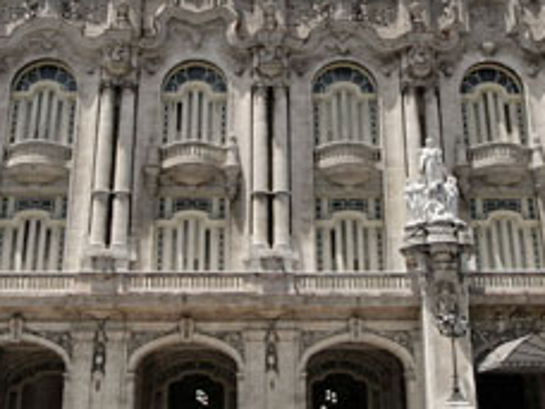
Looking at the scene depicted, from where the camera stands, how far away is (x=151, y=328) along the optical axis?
2436 centimetres

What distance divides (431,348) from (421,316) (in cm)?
111

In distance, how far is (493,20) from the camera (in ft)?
108

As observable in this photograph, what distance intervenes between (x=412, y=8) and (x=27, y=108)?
15759mm

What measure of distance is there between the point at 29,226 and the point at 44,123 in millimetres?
4187

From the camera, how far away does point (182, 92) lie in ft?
100

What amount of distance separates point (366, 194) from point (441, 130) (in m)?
3.87

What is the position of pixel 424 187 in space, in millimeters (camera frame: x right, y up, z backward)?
(4733, 567, -26077)

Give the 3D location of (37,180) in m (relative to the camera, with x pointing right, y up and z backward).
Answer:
(-8.72, 0.90, -28.41)

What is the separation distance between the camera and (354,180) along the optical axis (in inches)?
1151

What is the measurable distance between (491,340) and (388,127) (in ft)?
29.7

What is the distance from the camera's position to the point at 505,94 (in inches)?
1245

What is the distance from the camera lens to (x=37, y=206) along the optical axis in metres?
28.2

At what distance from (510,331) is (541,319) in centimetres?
110

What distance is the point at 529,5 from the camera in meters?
33.0

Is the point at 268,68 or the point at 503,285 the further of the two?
the point at 268,68

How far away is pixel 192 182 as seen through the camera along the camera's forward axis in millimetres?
28686

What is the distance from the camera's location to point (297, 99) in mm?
30464

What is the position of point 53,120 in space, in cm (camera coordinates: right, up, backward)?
(-842, 323, -2955)

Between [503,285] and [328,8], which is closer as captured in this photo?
[503,285]
